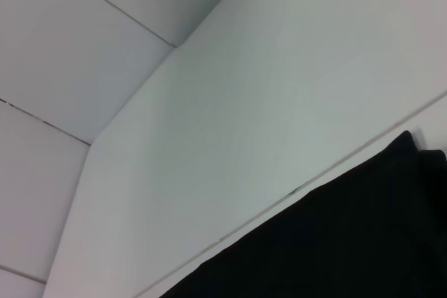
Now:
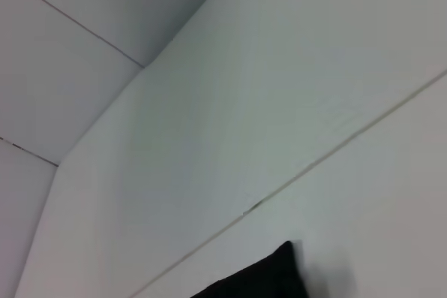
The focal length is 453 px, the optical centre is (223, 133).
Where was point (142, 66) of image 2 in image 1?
[175, 46]
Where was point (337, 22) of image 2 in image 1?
[383, 4]
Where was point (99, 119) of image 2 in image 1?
[131, 99]
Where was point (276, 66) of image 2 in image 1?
[316, 49]
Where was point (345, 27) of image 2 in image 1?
[392, 9]
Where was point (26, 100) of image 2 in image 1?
[60, 79]
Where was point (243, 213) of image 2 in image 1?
[282, 198]
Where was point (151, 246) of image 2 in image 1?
[186, 227]
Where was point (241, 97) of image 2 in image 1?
[278, 80]
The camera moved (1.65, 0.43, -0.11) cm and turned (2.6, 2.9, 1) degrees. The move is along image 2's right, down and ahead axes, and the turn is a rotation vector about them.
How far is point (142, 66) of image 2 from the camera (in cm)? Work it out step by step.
In image 1: (175, 46)
Lens distortion: small
With the camera's turn undone = (175, 46) rotated by (-2.6, -2.9, -1) degrees = (151, 68)
Disparity in x = 151 - 142 = 9 px, too small to triangulate
Depth by eye ~ 97.8 cm
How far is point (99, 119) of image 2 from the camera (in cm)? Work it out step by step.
In image 1: (131, 99)
Lens distortion: small
With the camera's turn undone = (131, 99) rotated by (-2.6, -2.9, -1) degrees = (107, 121)
Disparity in x = 107 - 99 = 8 px, too small to triangulate
Depth by eye ~ 106.3 cm
